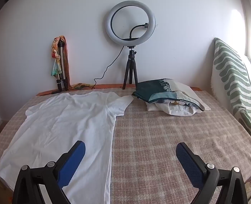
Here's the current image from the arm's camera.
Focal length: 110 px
- Quick sanity check: the spot at pixel (71, 52) more than 900 millimetres out from the camera?
[A] Yes
[B] No
- [B]
- Could you figure out which of the scarf at (56, 68) and the bare cover at (173, 137) is farther away?
[A] the bare cover
[B] the scarf
- [B]
- Could you tell me how far apart the spot at pixel (169, 175) and the tripod at (131, 64) really are?
[A] 502 millimetres
[B] 300 millimetres
[C] 179 millimetres
- [A]
- So how far away from us is the tripod at (131, 64) in this picture?
[A] 538 millimetres
[B] 2752 millimetres
[C] 928 millimetres
[D] 1598 millimetres
- [A]
- Which sits in front relative to the camera, the spot at pixel (95, 30) or the spot at pixel (205, 71)?
[A] the spot at pixel (95, 30)
[B] the spot at pixel (205, 71)
- [A]
